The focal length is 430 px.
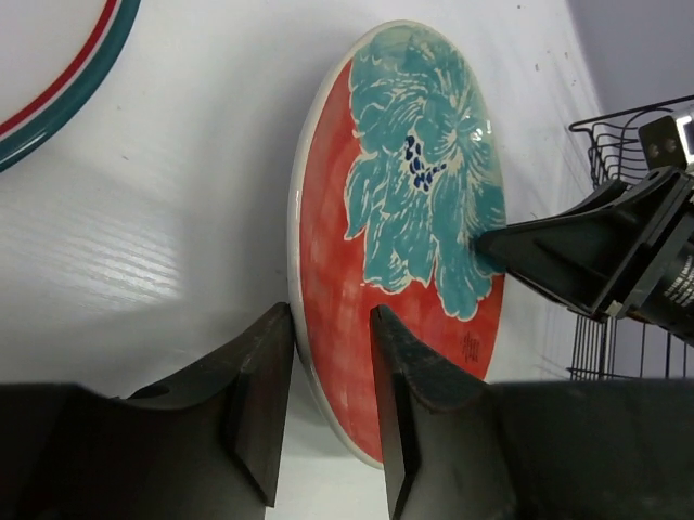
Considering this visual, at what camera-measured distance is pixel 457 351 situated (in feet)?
0.845

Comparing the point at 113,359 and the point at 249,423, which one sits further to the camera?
the point at 113,359

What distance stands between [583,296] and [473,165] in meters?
0.105

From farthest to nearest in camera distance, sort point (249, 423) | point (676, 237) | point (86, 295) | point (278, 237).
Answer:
point (676, 237)
point (278, 237)
point (86, 295)
point (249, 423)

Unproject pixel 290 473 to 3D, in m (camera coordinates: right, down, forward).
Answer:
(-0.026, 0.089, 0.180)

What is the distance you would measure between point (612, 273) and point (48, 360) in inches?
10.94

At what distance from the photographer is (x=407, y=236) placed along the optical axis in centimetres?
21.8

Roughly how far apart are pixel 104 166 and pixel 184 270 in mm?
40

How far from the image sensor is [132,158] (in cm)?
13.0

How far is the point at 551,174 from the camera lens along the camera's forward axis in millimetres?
460

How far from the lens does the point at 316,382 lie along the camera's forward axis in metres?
0.145

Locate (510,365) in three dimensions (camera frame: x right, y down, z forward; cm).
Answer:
(14.0, 8.7, 36.9)

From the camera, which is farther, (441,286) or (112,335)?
(441,286)

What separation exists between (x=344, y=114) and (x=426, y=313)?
0.118 metres

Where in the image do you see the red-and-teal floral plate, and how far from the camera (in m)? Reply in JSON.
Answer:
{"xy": [412, 195], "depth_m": 0.220}

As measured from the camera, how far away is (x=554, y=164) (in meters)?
0.470

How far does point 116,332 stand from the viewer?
12.7 cm

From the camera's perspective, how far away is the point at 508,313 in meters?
0.365
